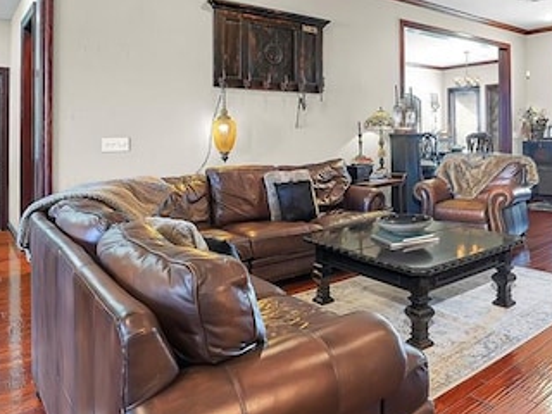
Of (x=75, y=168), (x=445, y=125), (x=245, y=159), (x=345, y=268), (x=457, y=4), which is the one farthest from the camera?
(x=445, y=125)

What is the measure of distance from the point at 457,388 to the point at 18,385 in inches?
82.9

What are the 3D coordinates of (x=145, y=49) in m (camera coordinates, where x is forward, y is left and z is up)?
(4.07, 1.08, 1.35)

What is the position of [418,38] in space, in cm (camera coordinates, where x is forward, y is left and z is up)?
(757, -246, 290)

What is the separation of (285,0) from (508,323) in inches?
145

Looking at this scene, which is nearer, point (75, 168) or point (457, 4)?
point (75, 168)

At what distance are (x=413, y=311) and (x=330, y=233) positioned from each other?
1010 mm

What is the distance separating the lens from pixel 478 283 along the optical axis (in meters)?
3.52

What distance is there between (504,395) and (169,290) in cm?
167

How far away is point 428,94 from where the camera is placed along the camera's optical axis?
1064cm

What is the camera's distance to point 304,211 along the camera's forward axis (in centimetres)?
412

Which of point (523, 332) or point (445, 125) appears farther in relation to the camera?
point (445, 125)

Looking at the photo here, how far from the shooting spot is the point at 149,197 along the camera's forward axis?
2.91 meters

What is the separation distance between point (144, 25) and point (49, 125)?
110 cm

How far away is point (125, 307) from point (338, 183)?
3.55 meters

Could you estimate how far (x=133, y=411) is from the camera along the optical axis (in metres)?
1.14

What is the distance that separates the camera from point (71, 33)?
3771 millimetres

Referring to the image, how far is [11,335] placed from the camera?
10.7ft

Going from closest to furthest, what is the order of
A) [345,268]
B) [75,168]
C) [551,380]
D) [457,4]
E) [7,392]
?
[551,380]
[7,392]
[345,268]
[75,168]
[457,4]

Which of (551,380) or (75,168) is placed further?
(75,168)

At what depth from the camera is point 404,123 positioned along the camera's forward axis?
548cm

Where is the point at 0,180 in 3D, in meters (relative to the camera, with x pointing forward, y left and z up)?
(6.52, 3.36, 0.39)

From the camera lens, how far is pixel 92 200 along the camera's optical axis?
6.98 ft
